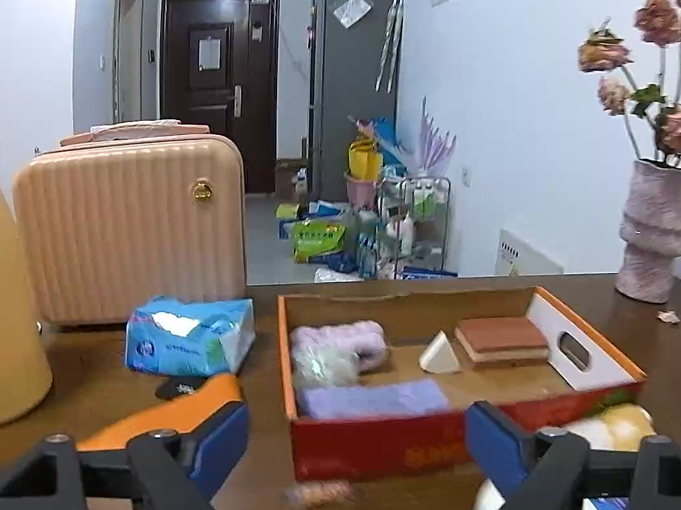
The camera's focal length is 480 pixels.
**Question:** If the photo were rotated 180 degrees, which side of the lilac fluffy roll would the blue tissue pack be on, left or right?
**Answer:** right

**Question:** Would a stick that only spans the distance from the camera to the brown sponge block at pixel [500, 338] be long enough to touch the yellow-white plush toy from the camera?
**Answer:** yes

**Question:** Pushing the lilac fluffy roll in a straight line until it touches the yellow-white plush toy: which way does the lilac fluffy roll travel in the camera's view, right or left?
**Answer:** right

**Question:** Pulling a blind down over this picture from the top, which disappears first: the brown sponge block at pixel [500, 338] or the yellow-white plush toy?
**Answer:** the brown sponge block

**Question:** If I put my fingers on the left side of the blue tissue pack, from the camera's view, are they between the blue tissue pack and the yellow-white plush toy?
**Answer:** no

